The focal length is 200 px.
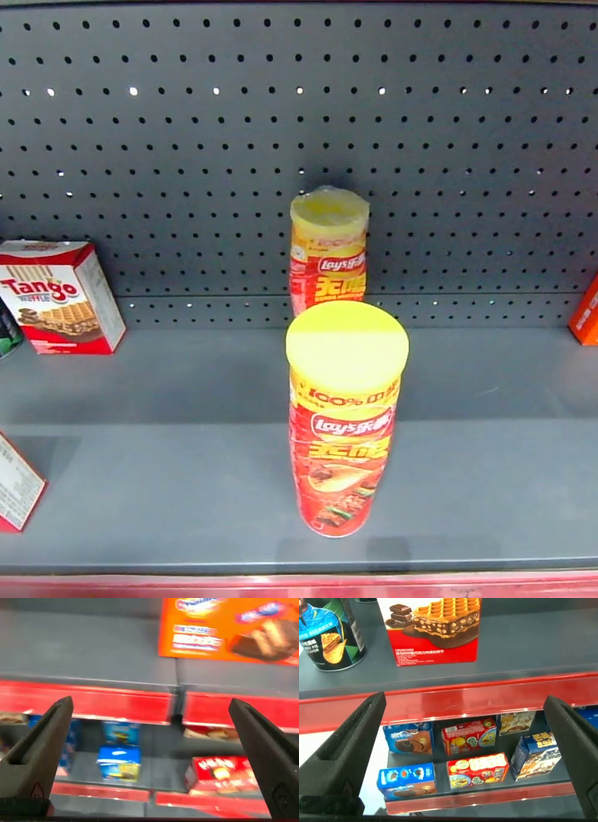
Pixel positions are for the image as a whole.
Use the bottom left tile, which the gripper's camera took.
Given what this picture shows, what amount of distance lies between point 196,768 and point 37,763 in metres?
0.449

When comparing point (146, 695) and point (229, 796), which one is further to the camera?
point (229, 796)

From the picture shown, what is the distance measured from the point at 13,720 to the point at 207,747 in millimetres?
593

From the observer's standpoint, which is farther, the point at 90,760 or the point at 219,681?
the point at 90,760

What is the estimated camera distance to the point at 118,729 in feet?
1.775

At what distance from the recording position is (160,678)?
0.782ft

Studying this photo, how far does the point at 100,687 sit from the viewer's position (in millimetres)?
228

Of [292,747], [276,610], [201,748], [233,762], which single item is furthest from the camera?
[201,748]

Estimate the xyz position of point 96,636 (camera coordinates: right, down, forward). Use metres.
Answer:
(-0.074, -0.102, 0.280)

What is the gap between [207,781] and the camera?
471 millimetres

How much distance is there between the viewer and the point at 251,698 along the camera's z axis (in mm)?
233

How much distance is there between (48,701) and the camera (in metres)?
0.232

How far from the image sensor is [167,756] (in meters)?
0.604

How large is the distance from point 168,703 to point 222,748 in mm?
457

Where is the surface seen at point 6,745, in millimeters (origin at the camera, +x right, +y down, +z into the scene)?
(-376, 94, 518)

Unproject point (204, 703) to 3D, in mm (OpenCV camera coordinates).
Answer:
(61, -7, 234)

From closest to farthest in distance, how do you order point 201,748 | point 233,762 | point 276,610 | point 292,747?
point 292,747 → point 276,610 → point 233,762 → point 201,748

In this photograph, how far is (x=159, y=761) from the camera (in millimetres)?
593

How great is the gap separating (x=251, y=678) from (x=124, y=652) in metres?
0.156

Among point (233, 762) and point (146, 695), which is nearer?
point (146, 695)

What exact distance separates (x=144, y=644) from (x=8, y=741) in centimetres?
53.3

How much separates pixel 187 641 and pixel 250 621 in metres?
0.067

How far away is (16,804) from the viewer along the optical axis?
59mm
